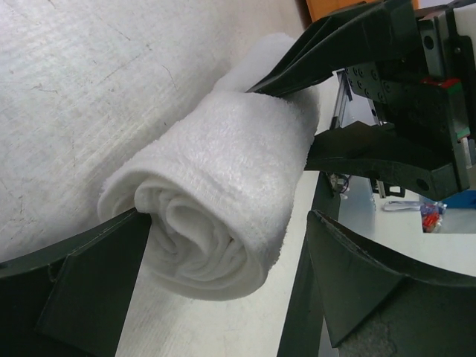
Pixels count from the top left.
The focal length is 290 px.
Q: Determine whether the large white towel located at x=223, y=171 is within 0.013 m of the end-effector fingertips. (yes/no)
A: No
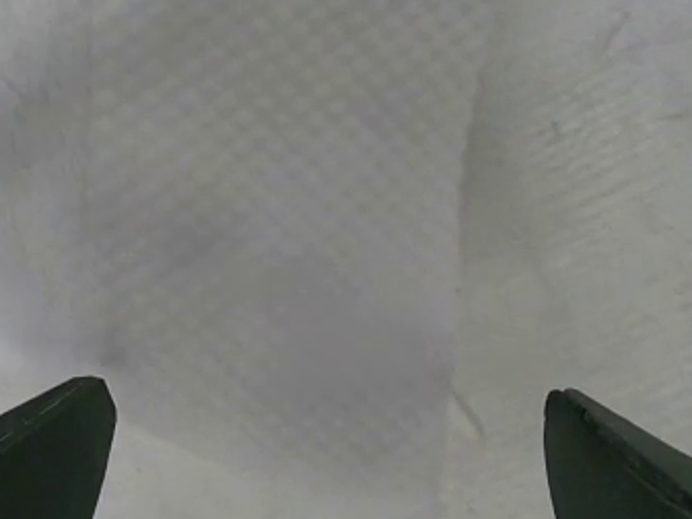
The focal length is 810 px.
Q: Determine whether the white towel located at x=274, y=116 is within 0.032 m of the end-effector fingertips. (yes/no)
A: No
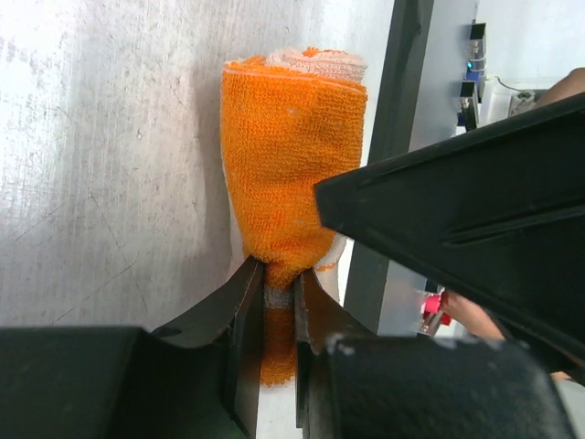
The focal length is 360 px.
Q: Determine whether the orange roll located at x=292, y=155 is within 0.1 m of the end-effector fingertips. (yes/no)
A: Yes
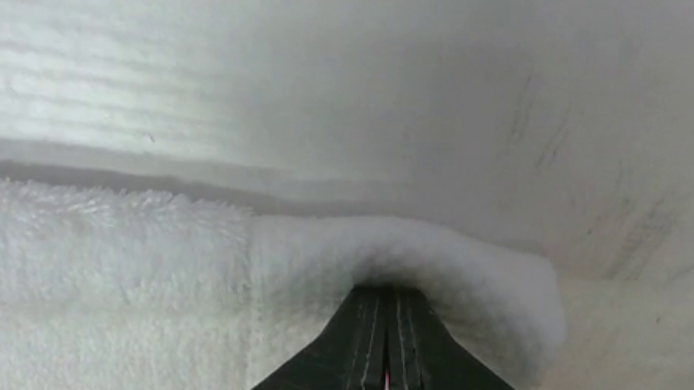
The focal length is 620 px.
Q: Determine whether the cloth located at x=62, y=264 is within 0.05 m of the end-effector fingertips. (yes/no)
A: No
